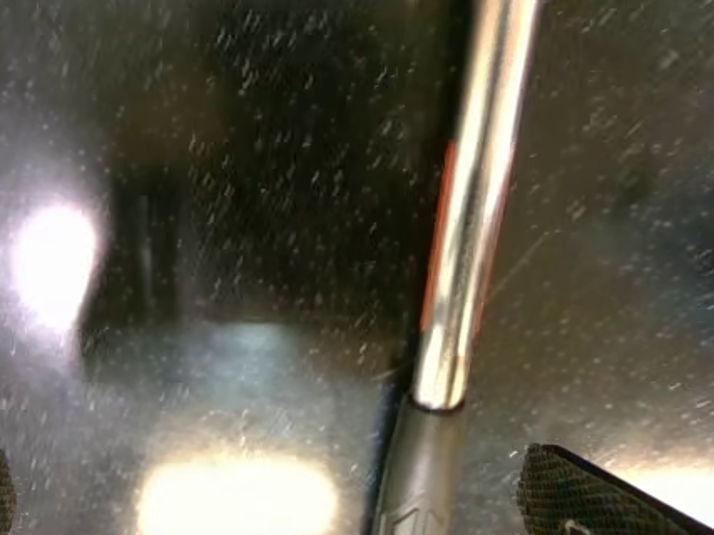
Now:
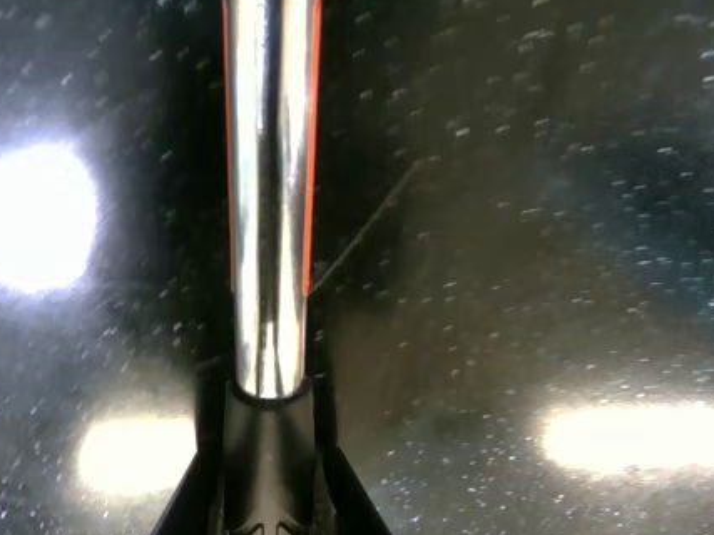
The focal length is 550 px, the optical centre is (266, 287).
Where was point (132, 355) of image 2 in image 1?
[324, 369]
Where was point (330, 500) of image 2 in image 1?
on the gripper
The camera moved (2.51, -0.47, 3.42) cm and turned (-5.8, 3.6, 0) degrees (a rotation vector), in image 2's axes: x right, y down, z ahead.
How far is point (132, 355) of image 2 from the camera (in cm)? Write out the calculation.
In image 1: (324, 369)
Lens distortion: small
With the camera's turn undone = (324, 369) rotated by (5.8, -3.6, 0) degrees = (289, 312)
Disparity in x = 289 - 132 = 157 px
Pixels from centre = 289 - 266 = 23 px
Depth = (focal length * move right - pixels from centre * move ahead) / disparity = (550 * 2.51 - 23 * 3.42) / 157 = (1380.5 - 78.66) / 157 = 1301.84 / 157 = 8.3 cm
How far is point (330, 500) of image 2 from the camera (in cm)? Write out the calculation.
In image 1: it moves with the camera, so can't triangulate
Depth by eye ≈ 7.6 cm
